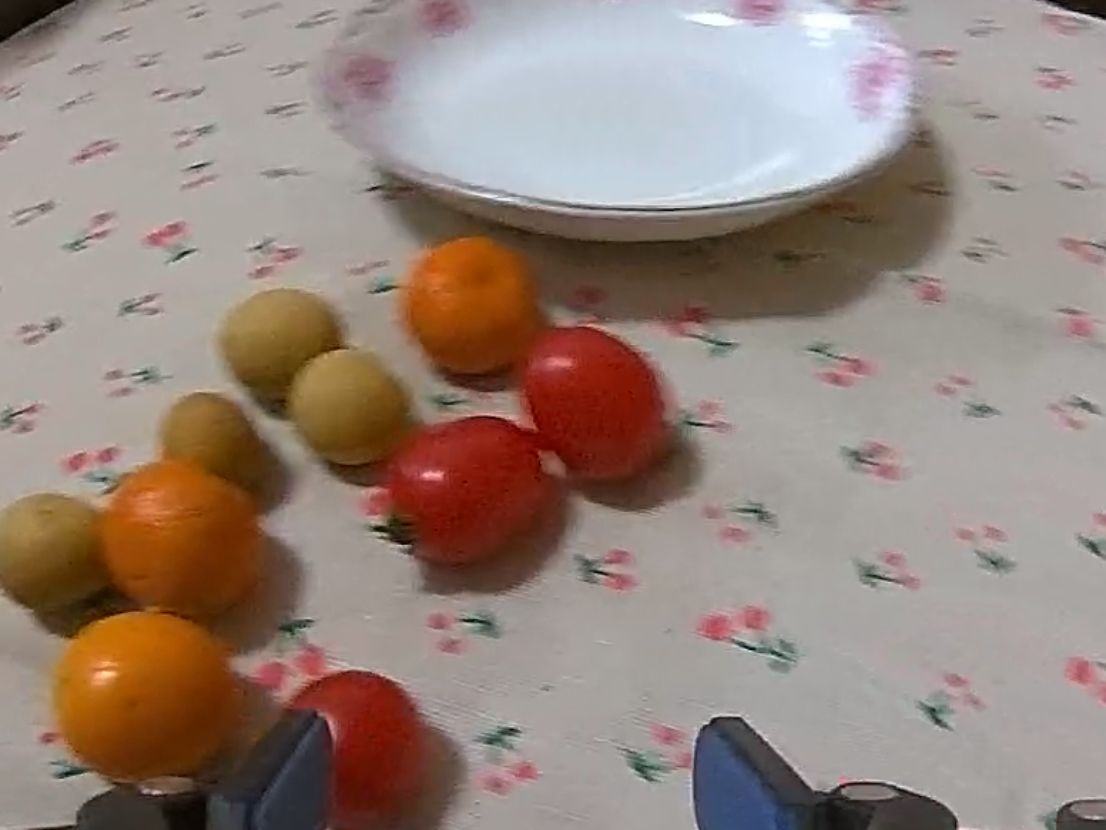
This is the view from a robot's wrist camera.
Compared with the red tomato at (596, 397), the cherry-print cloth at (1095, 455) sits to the right in the photo.
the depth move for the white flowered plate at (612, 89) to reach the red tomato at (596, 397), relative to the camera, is closer
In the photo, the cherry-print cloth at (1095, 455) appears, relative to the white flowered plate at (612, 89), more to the right.
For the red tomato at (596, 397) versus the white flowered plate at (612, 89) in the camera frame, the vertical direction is down.
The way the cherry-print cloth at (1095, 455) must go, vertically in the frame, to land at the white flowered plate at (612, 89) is up.
